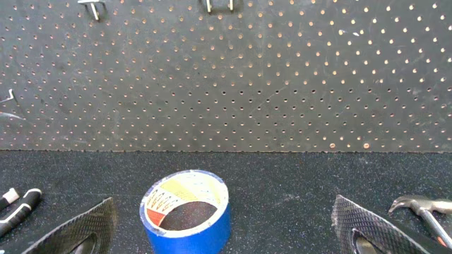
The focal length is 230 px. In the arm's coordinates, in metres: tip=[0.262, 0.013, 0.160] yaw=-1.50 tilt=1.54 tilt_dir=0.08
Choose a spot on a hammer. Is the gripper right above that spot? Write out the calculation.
Hammer: pixel (417, 205)
Where the gripper would land: below the image
Error right in the image ≈ 0.211 m
Error up in the image ≈ 0.118 m
Image right, in the arm's axes = (cos(yaw), sin(yaw)) = (cos(-1.50), sin(-1.50)) = (0.071, -0.997)
Image up, in the arm's axes = (-sin(yaw), cos(yaw)) = (0.997, 0.071)
Move = error right × image right + error up × image up = 0.211 × (0.071, -0.997) + 0.118 × (0.997, 0.071) = (0.133, -0.202) m
Target = tip + move = (0.262, 0.013) + (0.133, -0.202) = (0.395, -0.189) m
Distance to move = √(0.133² + (-0.202)²) = 0.242 m
Lined up (within 0.02 m)? 0.242 ≥ 0.02, so no
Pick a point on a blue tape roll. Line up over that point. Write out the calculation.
Blue tape roll: pixel (185, 209)
Where the gripper would land: below the image
Error right in the image ≈ -0.061 m
Error up in the image ≈ 0.131 m
Image right, in the arm's axes = (cos(yaw), sin(yaw)) = (cos(-1.50), sin(-1.50)) = (0.071, -0.997)
Image up, in the arm's axes = (-sin(yaw), cos(yaw)) = (0.997, 0.071)
Move = error right × image right + error up × image up = -0.061 × (0.071, -0.997) + 0.131 × (0.997, 0.071) = (0.126, 0.070) m
Target = tip + move = (0.262, 0.013) + (0.126, 0.070) = (0.388, 0.083) m
Distance to move = √(0.126² + 0.070²) = 0.144 m
Lined up before the move (within 0.02 m)? 0.144 ≥ 0.02, so no
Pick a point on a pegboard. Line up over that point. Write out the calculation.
Pegboard: pixel (282, 85)
Where the gripper would land: below the image
Error right in the image ≈ 0.074 m
Error up in the image ≈ 0.243 m
Image right, in the arm's axes = (cos(yaw), sin(yaw)) = (cos(-1.50), sin(-1.50)) = (0.071, -0.997)
Image up, in the arm's axes = (-sin(yaw), cos(yaw)) = (0.997, 0.071)
Move = error right × image right + error up × image up = 0.074 × (0.071, -0.997) + 0.243 × (0.997, 0.071) = (0.248, -0.057) m
Target = tip + move = (0.262, 0.013) + (0.248, -0.057) = (0.510, -0.044) m
Distance to move = √(0.248² + (-0.057)²) = 0.254 m
Lined up before the move (within 0.02 m)? 0.254 ≥ 0.02, so no
